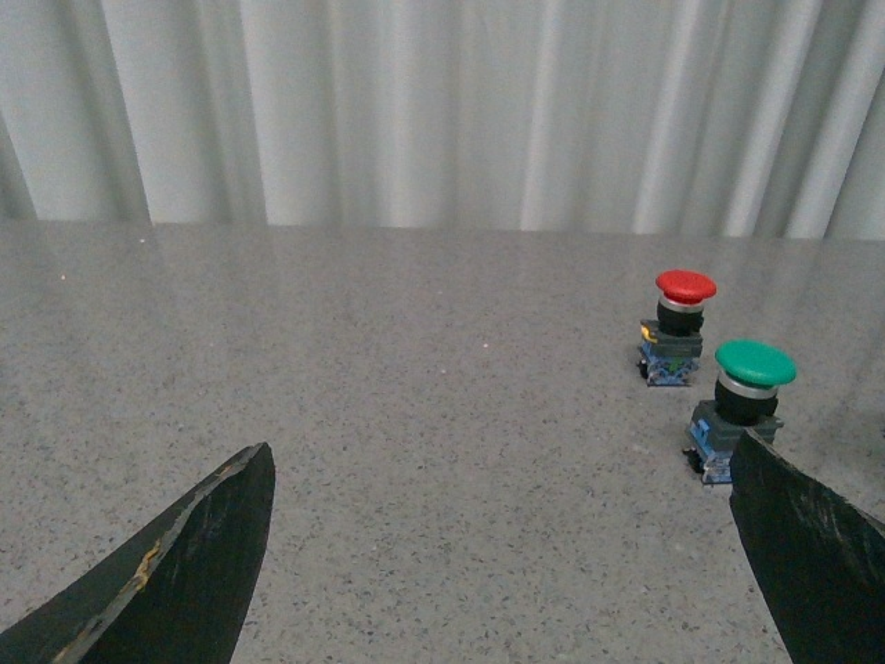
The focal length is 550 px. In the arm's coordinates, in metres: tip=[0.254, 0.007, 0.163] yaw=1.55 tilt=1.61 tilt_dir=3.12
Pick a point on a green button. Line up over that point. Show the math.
Green button: at (752, 368)
Where the gripper would land: below the image
Offset right in the image ≈ 0.149 m
Offset up in the image ≈ 0.157 m
Image right, in the arm's axes = (cos(yaw), sin(yaw)) = (cos(1.55), sin(1.55)) = (0.021, 1.000)
Image up, in the arm's axes = (-sin(yaw), cos(yaw)) = (-1.000, 0.021)
Move = offset right · image right + offset up · image up = 0.149 · (0.021, 1.000) + 0.157 · (-1.000, 0.021) = (-0.154, 0.152) m
Goal = tip + move = (0.254, 0.007) + (-0.154, 0.152) = (0.100, 0.159) m
Length of the move = √((-0.154)² + 0.152²) = 0.216 m
Already lined up (within 0.02 m)? 0.216 ≥ 0.02, so no
